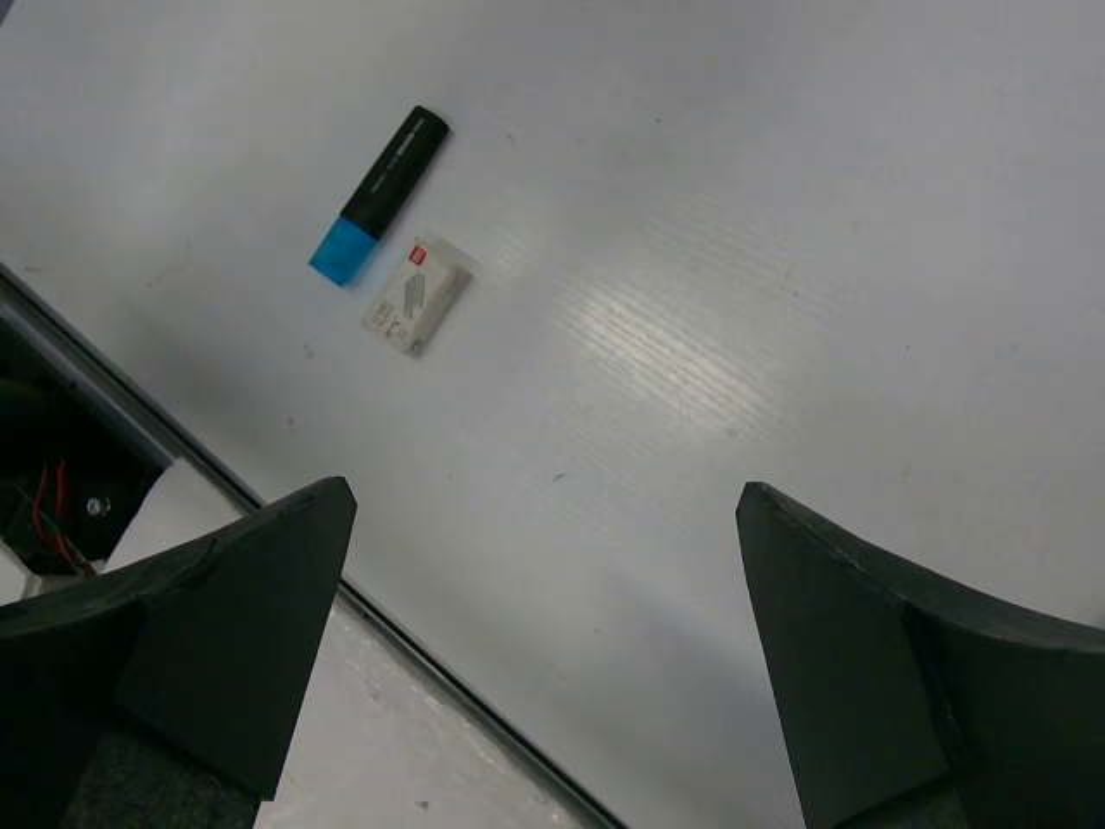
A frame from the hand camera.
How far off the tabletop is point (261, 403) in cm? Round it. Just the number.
0
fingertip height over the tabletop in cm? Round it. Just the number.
17
